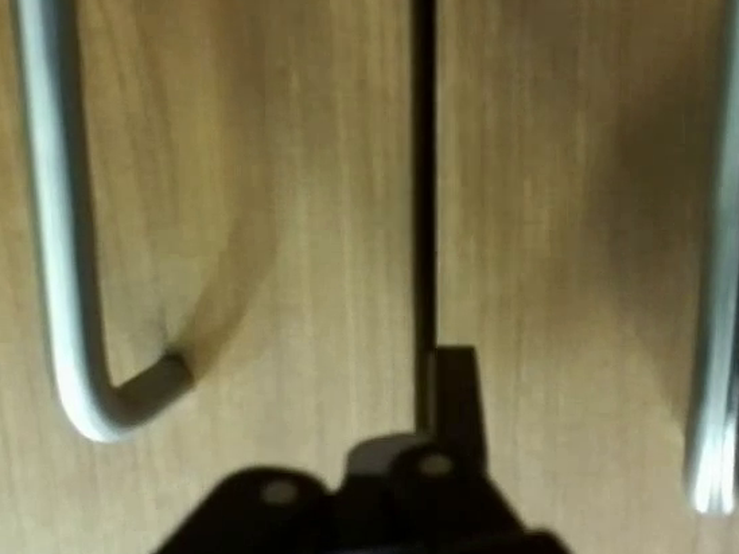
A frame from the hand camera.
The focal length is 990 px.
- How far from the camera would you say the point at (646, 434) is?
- The camera is 7.1 inches from the point at (646, 434).
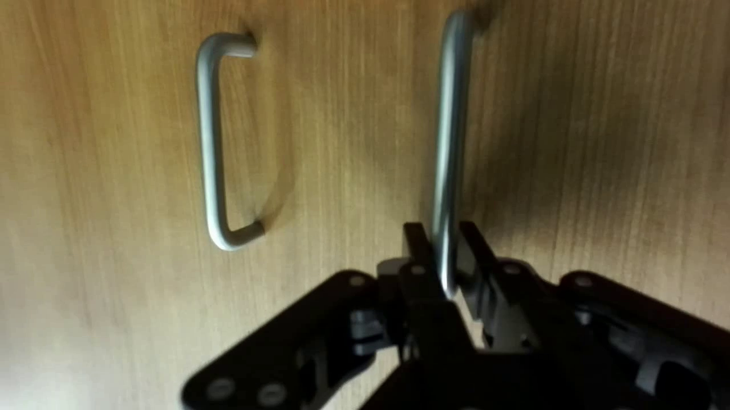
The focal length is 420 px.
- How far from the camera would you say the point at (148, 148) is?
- The camera is 9.7 inches from the point at (148, 148).
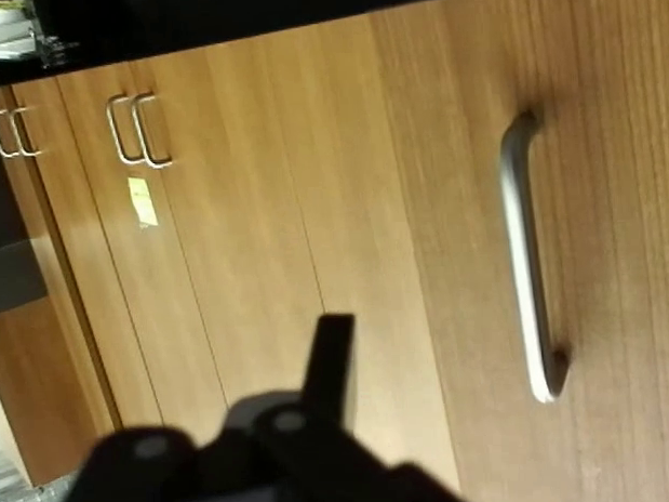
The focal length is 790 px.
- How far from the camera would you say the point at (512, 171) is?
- The camera is 21.9 inches from the point at (512, 171).
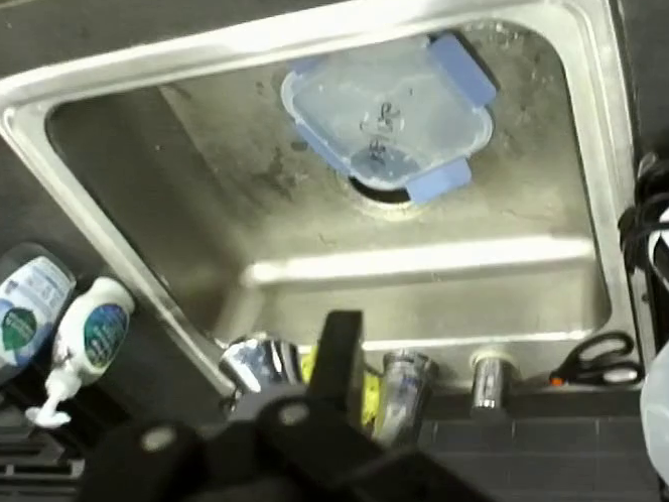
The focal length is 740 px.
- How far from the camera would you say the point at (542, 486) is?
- The camera is 30.4 inches from the point at (542, 486).
